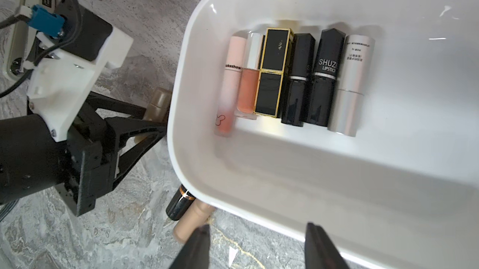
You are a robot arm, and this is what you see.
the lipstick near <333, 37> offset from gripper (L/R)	54 millimetres to the right
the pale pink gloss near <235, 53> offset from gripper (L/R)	31 millimetres to the left
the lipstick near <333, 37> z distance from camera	207 millimetres
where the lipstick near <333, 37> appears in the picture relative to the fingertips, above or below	above
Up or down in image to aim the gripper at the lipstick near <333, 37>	up
